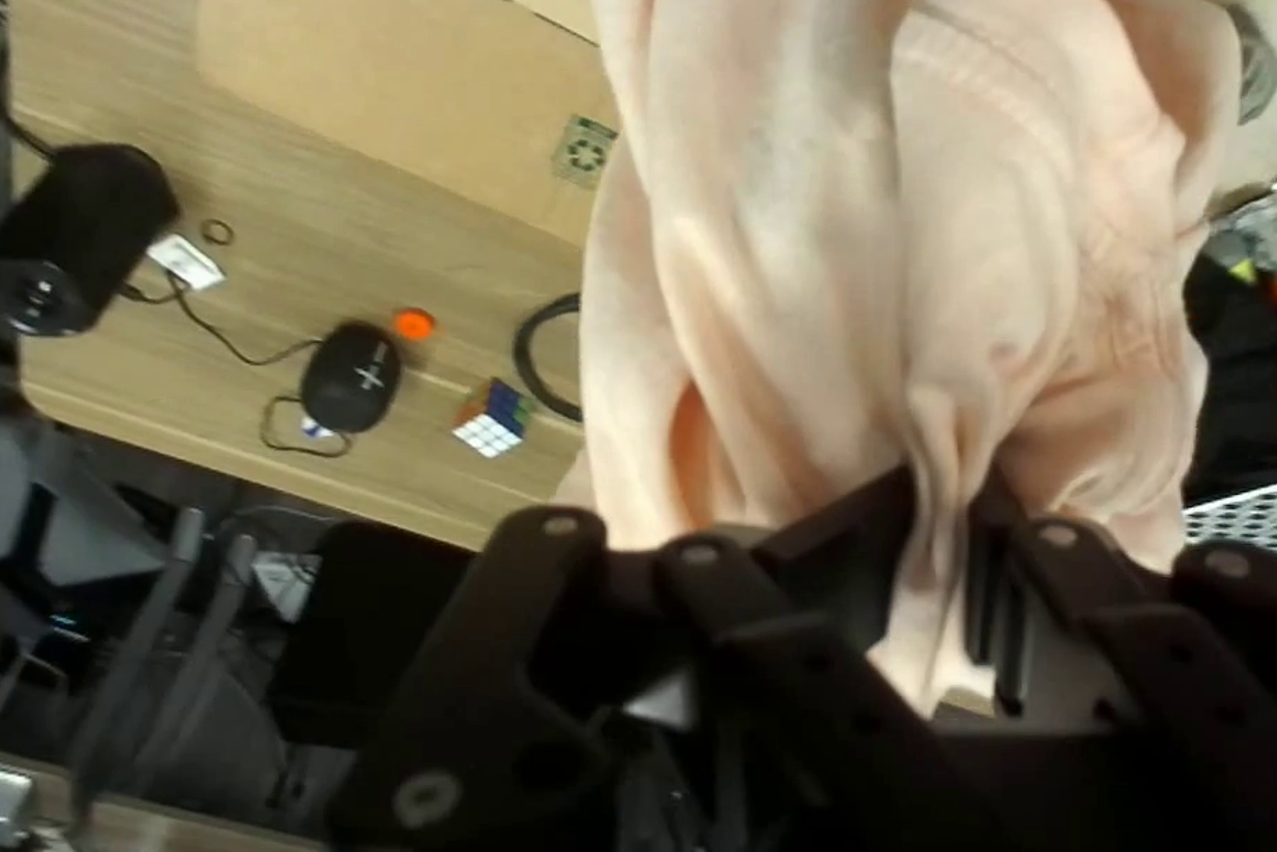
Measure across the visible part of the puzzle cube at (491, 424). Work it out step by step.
Real size ≈ 8.3 cm
Endpoints: (475, 450), (514, 390)
Size in pixels = √((514 − 475)² + (450 − 390)²) = 72 px
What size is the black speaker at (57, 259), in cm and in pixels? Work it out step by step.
Real size ≈ 19.8 cm
Endpoints: (9, 320), (142, 152)
Size in pixels = √((142 − 9)² + (320 − 152)²) = 214 px
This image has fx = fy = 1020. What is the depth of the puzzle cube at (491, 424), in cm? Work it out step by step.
Depth = focal length × real size ÷ size in pixels = 1020 × 8.3 ÷ 72 = 117.6 cm
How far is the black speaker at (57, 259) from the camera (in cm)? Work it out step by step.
Depth = focal length × real size ÷ size in pixels = 1020 × 19.8 ÷ 214 = 94.4 cm
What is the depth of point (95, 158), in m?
0.99
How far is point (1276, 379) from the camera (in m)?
0.92
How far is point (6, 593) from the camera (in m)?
1.58
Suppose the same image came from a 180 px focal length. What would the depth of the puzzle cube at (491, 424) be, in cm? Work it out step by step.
Depth = focal length × real size ÷ size in pixels = 180 × 8.3 ÷ 72 = 20.8 cm
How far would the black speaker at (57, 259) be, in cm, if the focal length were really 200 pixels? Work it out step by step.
Depth = focal length × real size ÷ size in pixels = 200 × 19.8 ÷ 214 = 18.5 cm
